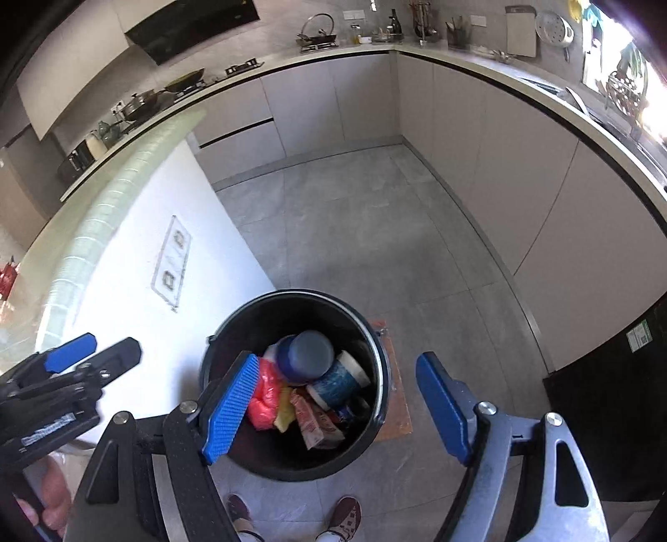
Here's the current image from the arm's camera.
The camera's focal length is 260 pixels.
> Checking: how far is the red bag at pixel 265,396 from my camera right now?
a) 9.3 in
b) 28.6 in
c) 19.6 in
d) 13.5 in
d)
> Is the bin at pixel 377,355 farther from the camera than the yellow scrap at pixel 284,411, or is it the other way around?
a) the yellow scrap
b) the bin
a)
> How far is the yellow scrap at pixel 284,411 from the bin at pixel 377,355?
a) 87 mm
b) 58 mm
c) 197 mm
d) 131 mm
c)
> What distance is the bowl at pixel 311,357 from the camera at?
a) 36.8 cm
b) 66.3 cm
a)
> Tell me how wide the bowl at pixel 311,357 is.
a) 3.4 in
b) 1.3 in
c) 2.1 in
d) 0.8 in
a)
